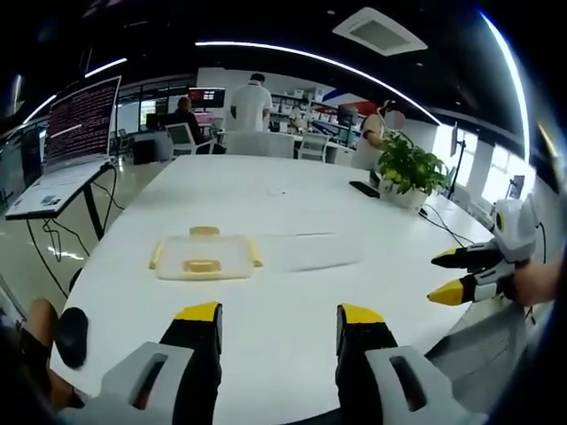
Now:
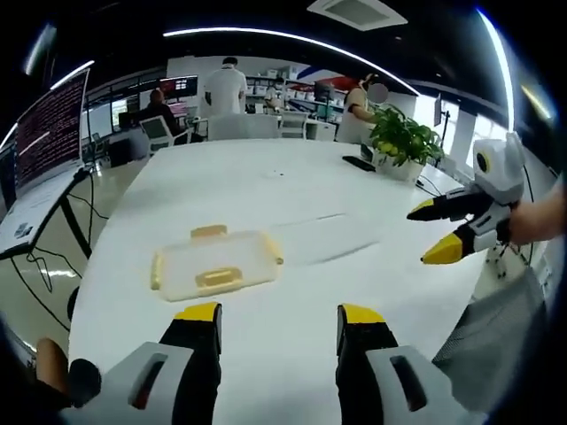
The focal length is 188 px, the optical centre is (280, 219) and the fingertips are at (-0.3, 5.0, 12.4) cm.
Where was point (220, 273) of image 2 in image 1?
[202, 262]
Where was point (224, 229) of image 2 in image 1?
[217, 231]
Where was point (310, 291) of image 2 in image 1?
[279, 293]
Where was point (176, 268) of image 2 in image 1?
[171, 255]
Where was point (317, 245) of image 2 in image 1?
[298, 257]
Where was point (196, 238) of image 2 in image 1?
[194, 235]
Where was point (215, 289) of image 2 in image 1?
[199, 276]
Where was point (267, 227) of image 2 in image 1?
[259, 235]
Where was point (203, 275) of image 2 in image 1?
[189, 262]
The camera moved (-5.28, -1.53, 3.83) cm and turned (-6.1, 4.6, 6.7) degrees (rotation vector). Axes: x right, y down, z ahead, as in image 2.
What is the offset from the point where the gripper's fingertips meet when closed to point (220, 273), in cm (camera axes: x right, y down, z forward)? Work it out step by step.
Match in image 1: (202, 262)
Lens distortion: small
Corrected for the turn = (202, 262) rotated by (6.1, -4.6, -6.7) degrees = (190, 252)
Shift in x = 190 - 220 = -30 px
Pixels from centre = 190 - 280 = -90 px
Depth = (focal length · move right - pixels from centre · move ahead) / shift = (188 · (-5.28) - (-90) · 3.83) / (-30) = (-992.64 - (-344.7)) / (-30) = -647.94 / (-30) = 21.6 cm
Right of the camera ≈ -7.5 cm
Down from the camera ≈ 6.6 cm
From the fingertips = (right, down, depth) - fingertips = (-7.5, 6.6, 21.6) - (-0.3, 5.0, 12.4) = (-7.2, 1.6, 9.2) cm
Between the fingers? no
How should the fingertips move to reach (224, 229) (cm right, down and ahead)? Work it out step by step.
Match in image 1: (217, 231)
Lens distortion: small
Corrected for the turn = (217, 231) rotated by (6.1, -4.6, -6.7) degrees = (201, 219)
Shift in x = 201 - 224 = -23 px
Pixels from centre = 201 - 280 = -79 px
Depth = (focal length · move right - pixels from centre · move ahead) / shift = (188 · (-5.28) - (-79) · 3.83) / (-23) = (-992.64 - (-302.57)) / (-23) = -690.07 / (-23) = 30.0 cm
Right of the camera ≈ -9.3 cm
Down from the camera ≈ 1.8 cm
From the fingertips = (right, down, depth) - fingertips = (-9.3, 1.8, 30.0) - (-0.3, 5.0, 12.4) = (-9.0, -3.2, 17.6) cm
Between the fingers? no
